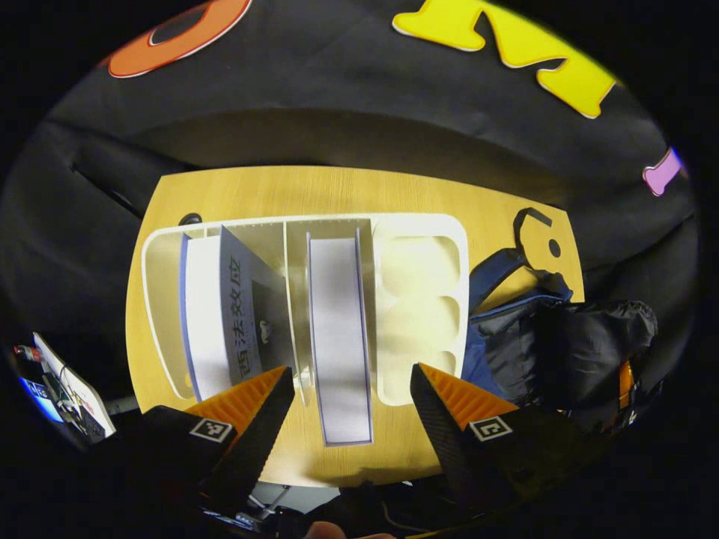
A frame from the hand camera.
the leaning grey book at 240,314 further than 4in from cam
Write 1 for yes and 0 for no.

1

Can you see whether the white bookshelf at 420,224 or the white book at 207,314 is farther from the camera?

white bookshelf

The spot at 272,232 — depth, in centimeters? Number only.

20.6

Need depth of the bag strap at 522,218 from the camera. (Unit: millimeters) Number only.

448

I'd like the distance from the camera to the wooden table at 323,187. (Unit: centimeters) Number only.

39.3

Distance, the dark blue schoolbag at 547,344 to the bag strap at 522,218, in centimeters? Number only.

32.1

